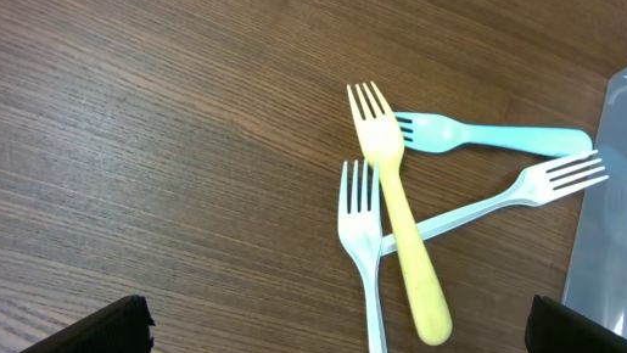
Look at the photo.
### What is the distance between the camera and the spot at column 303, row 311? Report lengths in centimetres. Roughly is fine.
about 22 centimetres

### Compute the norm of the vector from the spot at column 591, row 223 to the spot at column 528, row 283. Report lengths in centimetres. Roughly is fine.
about 6 centimetres

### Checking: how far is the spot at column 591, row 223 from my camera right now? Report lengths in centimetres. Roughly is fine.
about 26 centimetres

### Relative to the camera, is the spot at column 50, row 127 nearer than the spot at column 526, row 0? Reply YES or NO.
YES

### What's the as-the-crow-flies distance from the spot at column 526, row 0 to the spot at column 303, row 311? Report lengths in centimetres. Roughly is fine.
about 27 centimetres

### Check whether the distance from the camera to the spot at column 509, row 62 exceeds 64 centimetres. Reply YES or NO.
NO

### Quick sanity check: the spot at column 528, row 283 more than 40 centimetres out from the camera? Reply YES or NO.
NO

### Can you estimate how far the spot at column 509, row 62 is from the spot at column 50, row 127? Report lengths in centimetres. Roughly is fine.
about 29 centimetres

